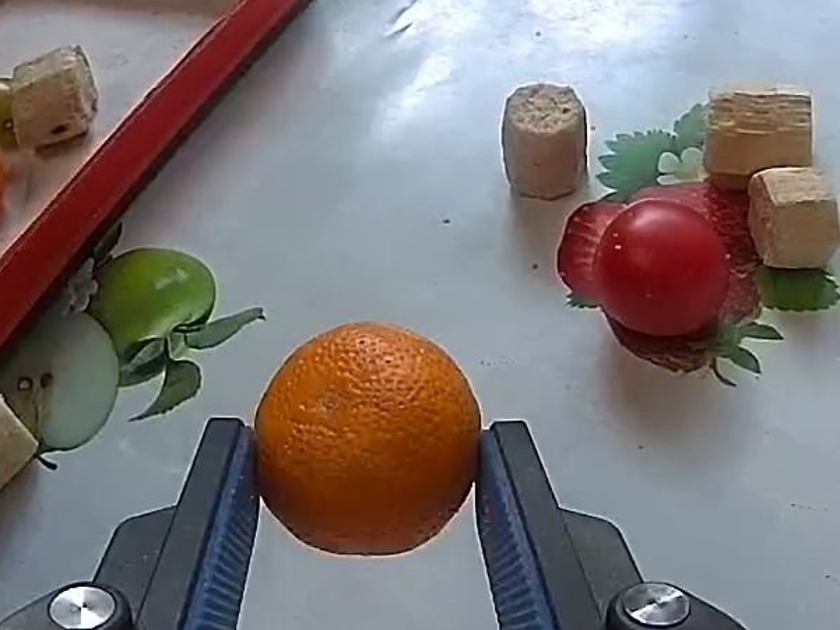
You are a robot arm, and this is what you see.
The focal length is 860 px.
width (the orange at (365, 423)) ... 0.031 m
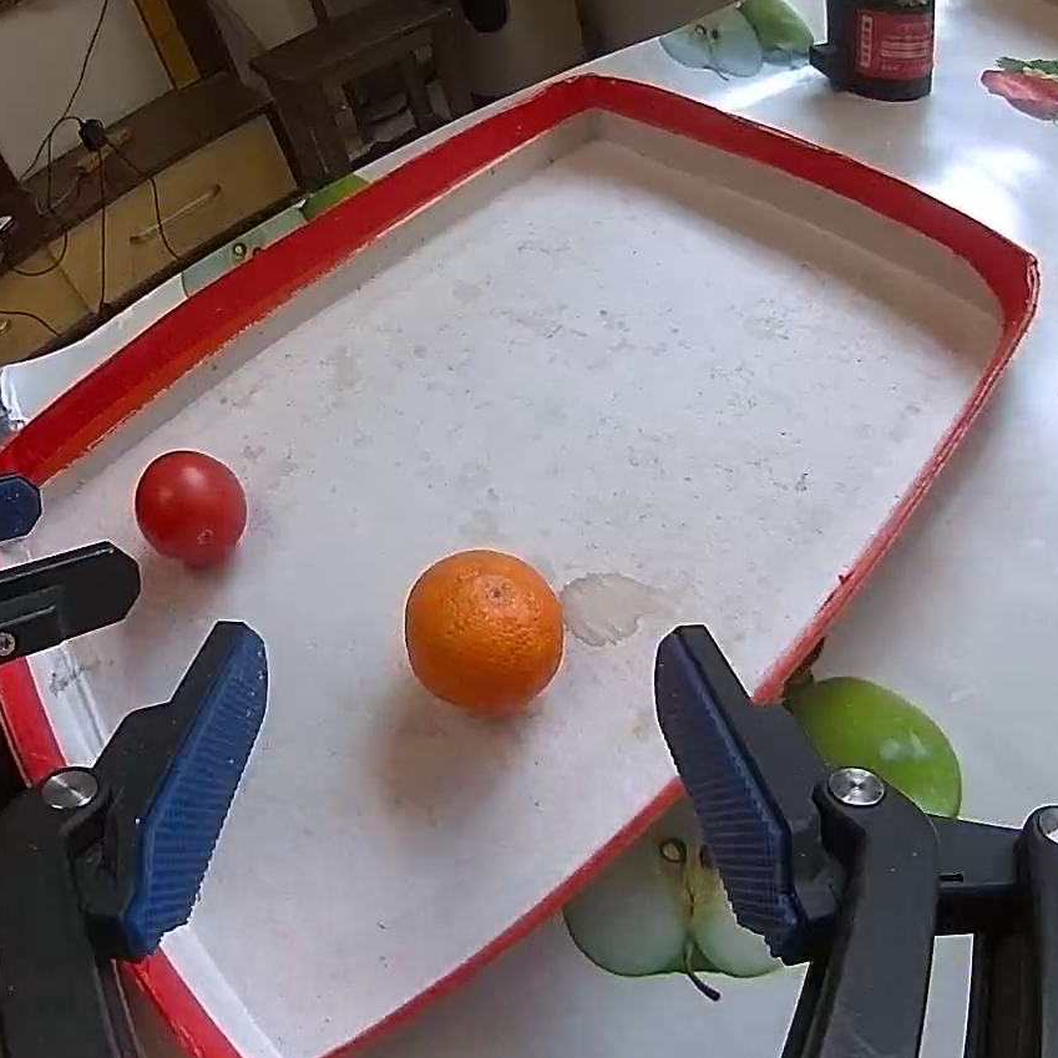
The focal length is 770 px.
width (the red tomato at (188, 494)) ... 0.031 m
